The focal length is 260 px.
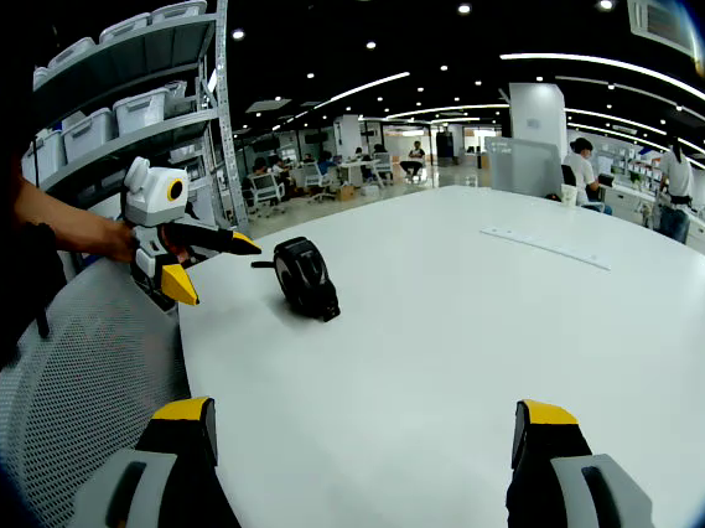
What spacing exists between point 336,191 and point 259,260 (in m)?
4.40

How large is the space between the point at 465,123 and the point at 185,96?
18.063 feet

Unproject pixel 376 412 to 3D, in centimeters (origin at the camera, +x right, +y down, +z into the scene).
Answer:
(1.7, 11.5, 18.0)

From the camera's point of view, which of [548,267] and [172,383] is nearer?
[172,383]

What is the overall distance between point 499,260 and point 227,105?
107.2 centimetres

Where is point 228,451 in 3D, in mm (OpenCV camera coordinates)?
(-100, 144, 149)

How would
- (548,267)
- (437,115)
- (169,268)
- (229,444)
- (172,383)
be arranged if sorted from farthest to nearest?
(437,115) > (548,267) > (172,383) > (169,268) > (229,444)

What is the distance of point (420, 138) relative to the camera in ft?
17.20

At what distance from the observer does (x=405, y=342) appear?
0.25 metres

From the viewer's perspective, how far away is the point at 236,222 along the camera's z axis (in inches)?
41.65

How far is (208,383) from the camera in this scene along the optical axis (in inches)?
8.62

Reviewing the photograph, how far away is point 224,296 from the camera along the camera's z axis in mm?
388

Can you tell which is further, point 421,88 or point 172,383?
point 421,88

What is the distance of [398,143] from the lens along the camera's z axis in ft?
17.56

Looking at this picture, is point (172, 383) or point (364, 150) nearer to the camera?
point (172, 383)

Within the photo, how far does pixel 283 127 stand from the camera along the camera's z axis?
518.3 centimetres

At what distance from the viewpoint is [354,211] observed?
0.80 metres

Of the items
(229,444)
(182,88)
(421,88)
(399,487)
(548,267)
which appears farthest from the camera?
(421,88)

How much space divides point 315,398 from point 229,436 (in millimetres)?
83

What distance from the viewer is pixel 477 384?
186mm

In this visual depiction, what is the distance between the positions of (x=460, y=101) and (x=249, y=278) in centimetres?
631.1

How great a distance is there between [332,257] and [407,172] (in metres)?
5.08

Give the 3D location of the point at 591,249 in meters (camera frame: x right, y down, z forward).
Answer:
(0.506, -0.037, 0.385)
